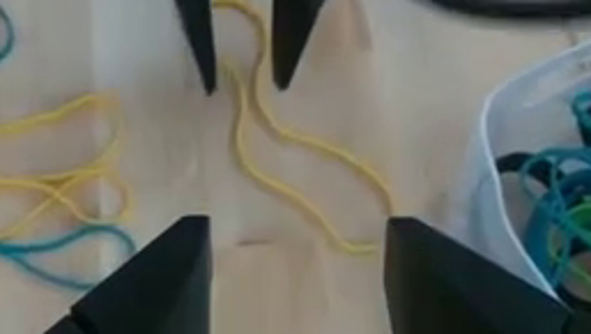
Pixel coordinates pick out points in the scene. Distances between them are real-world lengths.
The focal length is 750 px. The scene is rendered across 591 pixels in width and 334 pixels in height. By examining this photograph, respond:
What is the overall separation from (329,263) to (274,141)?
60mm

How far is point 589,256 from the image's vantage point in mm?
287

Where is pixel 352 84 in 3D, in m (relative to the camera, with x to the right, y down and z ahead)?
(0.026, -0.039, 0.354)

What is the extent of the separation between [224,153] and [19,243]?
0.094m

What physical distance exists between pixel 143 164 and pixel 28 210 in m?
0.052

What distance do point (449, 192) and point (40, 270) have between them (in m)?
0.177

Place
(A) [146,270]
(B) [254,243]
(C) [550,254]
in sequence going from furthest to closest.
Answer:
(B) [254,243]
(C) [550,254]
(A) [146,270]

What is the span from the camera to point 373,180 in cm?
33.4

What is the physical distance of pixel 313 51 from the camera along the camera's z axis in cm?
35.9

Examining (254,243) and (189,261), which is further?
(254,243)

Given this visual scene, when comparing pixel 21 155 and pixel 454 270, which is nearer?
pixel 454 270

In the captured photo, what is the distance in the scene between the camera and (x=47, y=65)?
0.338 metres

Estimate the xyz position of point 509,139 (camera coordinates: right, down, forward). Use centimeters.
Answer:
(9.8, -1.3, 35.2)

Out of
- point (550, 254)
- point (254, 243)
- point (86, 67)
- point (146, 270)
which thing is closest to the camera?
point (146, 270)

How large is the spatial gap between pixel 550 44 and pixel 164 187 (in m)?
0.204

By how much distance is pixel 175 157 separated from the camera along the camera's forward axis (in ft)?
1.072

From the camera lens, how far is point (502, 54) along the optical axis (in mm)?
372

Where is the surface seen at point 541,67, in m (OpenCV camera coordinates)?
(0.118, -0.048, 0.367)

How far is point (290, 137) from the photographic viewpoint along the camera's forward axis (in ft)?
1.108

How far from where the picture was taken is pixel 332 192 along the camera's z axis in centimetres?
32.9

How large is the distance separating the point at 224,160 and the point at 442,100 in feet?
0.353

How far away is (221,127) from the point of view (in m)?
0.336

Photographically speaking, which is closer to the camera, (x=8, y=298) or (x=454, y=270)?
(x=454, y=270)
